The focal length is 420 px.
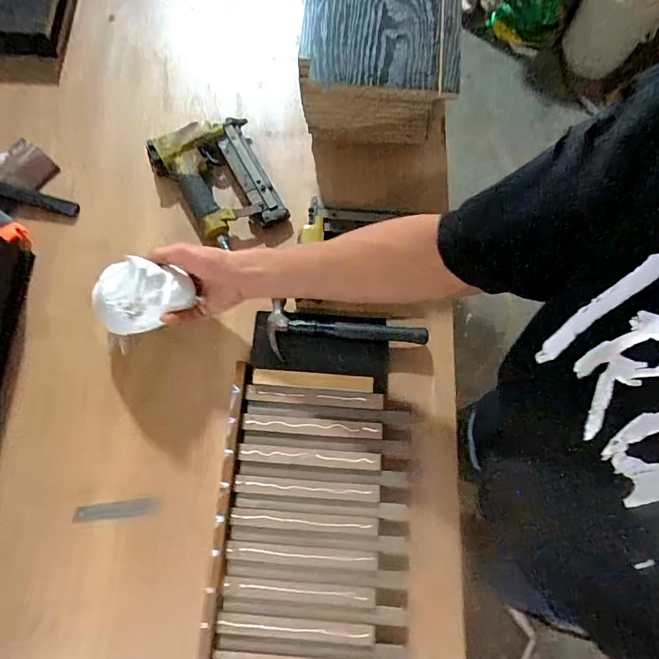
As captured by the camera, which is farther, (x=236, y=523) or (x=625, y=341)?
(x=236, y=523)

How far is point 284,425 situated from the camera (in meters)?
0.534

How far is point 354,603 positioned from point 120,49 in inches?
35.03

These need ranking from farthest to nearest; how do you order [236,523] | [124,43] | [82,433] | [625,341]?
[124,43]
[82,433]
[236,523]
[625,341]

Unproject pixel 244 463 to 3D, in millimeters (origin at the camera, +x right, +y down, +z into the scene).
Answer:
(-104, 164, 520)

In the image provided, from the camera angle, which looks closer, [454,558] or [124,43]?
[454,558]

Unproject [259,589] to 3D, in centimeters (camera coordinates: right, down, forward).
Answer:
(-8.0, 29.6, 48.5)

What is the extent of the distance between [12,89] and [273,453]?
70.9 centimetres

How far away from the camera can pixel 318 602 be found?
1.585ft

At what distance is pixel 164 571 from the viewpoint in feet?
1.663

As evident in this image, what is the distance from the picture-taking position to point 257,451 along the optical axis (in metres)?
0.525

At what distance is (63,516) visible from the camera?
1.735ft

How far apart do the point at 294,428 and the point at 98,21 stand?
0.745 meters

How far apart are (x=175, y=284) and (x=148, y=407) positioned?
0.574 feet

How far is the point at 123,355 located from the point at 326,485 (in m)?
0.315

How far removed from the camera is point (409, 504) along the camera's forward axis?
0.517m

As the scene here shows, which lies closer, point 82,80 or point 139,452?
point 139,452

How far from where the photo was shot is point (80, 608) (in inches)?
19.80

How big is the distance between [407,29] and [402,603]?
0.686 m

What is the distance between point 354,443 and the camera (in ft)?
1.736

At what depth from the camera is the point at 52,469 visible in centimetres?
55.3

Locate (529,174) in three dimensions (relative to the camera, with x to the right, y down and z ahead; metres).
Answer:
(0.150, -0.115, 0.317)

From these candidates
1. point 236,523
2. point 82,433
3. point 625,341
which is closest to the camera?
point 625,341
